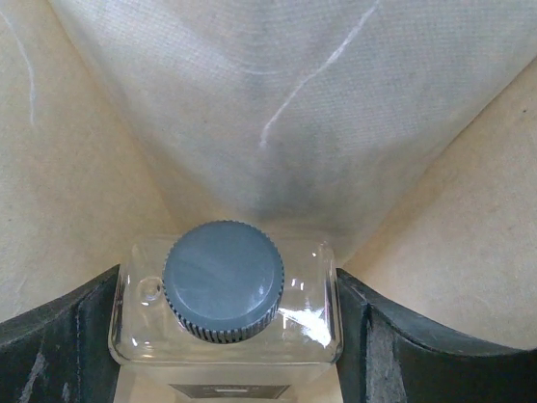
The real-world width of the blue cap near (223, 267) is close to 3.1 cm.
